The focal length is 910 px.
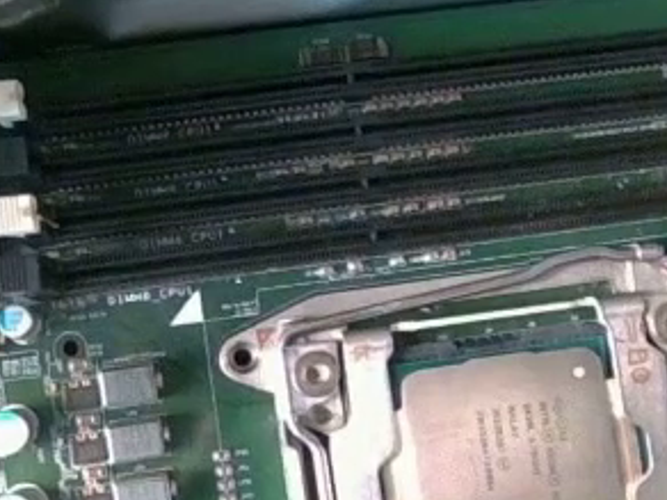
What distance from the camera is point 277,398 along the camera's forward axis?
6.62 inches

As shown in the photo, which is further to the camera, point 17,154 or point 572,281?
point 572,281

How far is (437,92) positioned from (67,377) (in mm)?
90

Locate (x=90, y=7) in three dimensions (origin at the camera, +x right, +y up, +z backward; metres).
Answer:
(-0.045, 0.045, -0.168)

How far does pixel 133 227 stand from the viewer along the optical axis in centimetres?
16.9

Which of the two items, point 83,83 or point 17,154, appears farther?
point 83,83

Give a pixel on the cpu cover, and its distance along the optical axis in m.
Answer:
(339,441), 0.165 m

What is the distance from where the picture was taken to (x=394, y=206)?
0.176 m

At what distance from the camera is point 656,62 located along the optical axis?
0.183 metres

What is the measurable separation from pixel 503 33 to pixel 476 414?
0.076 meters

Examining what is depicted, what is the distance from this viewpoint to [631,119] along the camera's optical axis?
0.182 m

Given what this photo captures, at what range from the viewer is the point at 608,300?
17.4 cm

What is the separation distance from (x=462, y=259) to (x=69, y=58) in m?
0.085

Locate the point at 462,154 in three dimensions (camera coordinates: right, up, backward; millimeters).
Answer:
(25, 18, -178)

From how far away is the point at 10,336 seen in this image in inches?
6.34

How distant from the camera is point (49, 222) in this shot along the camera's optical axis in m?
0.164

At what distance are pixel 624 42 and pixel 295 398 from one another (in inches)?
3.74
